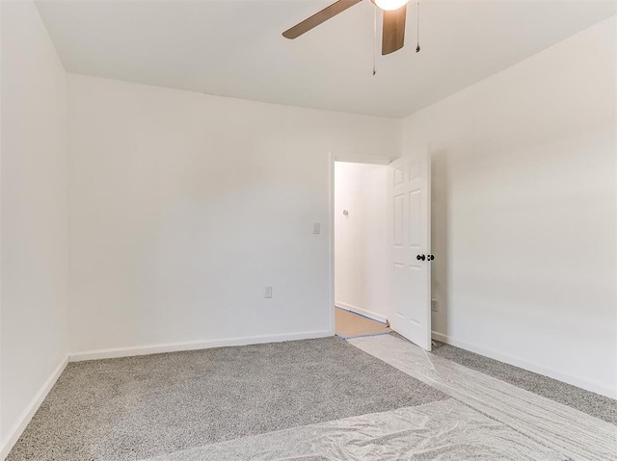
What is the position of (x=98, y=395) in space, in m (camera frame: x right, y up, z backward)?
(-1.33, -1.05, -2.27)

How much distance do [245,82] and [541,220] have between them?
2.60 metres

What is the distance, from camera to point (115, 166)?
3055mm

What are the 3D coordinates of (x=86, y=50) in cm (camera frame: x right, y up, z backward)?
(-160, 130, -258)

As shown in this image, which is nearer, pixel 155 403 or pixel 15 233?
pixel 15 233

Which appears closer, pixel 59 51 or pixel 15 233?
pixel 15 233

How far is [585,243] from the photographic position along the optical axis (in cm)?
235

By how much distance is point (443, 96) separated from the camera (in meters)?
3.44

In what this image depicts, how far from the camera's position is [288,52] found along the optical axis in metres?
2.60

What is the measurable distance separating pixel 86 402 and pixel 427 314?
2.63 meters

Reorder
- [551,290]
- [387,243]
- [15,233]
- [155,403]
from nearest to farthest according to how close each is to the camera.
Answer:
[15,233] → [155,403] → [551,290] → [387,243]

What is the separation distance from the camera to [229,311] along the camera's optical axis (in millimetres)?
3361

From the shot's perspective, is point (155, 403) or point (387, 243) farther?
point (387, 243)

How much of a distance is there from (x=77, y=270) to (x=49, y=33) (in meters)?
1.75

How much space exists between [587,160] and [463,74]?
1176mm

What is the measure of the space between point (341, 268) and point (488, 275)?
2385 millimetres

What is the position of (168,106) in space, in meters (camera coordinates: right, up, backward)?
(-1.26, 1.12, -3.22)

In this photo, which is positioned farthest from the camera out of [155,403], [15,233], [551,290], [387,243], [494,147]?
[387,243]

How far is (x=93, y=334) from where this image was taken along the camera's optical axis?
297 centimetres

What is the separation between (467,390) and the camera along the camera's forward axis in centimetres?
234

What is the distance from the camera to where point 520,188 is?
2.77 metres

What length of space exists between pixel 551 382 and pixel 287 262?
90.6 inches

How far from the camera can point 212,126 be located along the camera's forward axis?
336cm
